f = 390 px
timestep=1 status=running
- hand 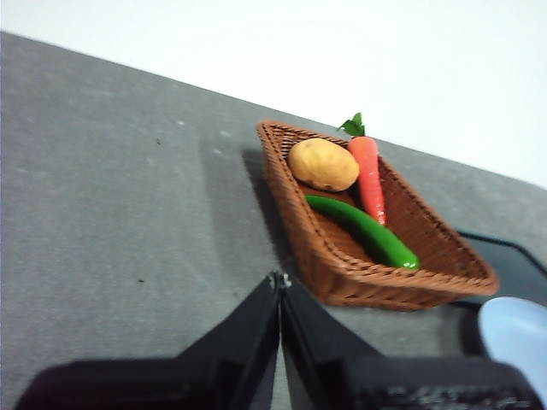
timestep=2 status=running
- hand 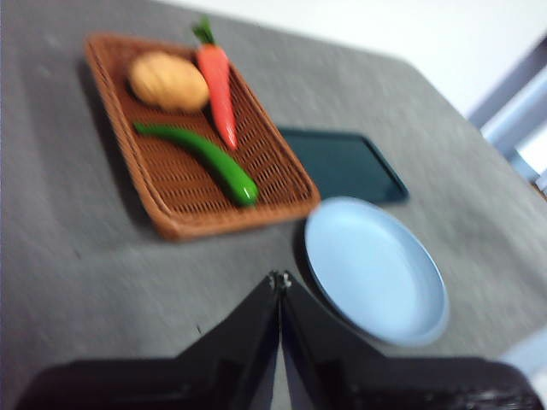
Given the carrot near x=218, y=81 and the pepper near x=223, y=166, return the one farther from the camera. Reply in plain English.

The farther one is the carrot.

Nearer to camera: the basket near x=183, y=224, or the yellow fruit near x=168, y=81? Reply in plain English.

The basket is nearer.

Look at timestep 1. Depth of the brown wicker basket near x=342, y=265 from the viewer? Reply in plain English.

Roughly 11.3 inches.

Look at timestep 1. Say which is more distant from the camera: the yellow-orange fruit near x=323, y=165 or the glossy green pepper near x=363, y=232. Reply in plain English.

The yellow-orange fruit is deeper.

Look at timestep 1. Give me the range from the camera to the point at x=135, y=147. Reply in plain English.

Its depth is about 17.5 inches.

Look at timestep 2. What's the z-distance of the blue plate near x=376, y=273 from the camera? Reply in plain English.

It's roughly 19.1 inches from the lens.

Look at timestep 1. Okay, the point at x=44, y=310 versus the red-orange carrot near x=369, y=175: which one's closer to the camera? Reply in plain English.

Should be the point at x=44, y=310.

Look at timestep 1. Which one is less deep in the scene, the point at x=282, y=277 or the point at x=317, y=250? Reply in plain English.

Looks like the point at x=282, y=277.

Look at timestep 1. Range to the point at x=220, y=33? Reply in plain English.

Depth: 26.4 inches.

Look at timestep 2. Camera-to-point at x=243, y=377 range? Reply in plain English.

Around 2.9 inches.

